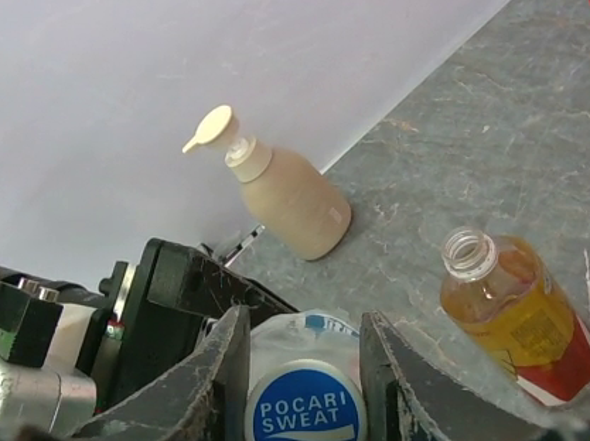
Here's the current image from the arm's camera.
Camera-to-point at <473, 140> range?
(A) 13 centimeters
(B) 62 centimeters
(C) 6 centimeters
(D) 28 centimeters
Answer: (B) 62 centimeters
What's the depth of the point at <405, 194> in this frame?
(A) 144 centimeters
(B) 64 centimeters
(C) 217 centimeters
(D) 96 centimeters
Answer: (B) 64 centimeters
For this image, determine the depth of the amber bottle at <518, 320>.
(A) 67 centimeters
(B) 33 centimeters
Answer: (B) 33 centimeters
So which is further, the point at <534, 82> or the point at <78, 297>?
(A) the point at <78, 297>
(B) the point at <534, 82>
Answer: (B) the point at <534, 82>
Which is at less depth: the point at <37, 163> or the point at <450, 204>?
(A) the point at <450, 204>
(B) the point at <37, 163>
Answer: (A) the point at <450, 204>
Guess how far the point at <544, 88> is from the lens.
(A) 225 centimeters
(B) 145 centimeters
(C) 93 centimeters
(D) 60 centimeters
Answer: (D) 60 centimeters
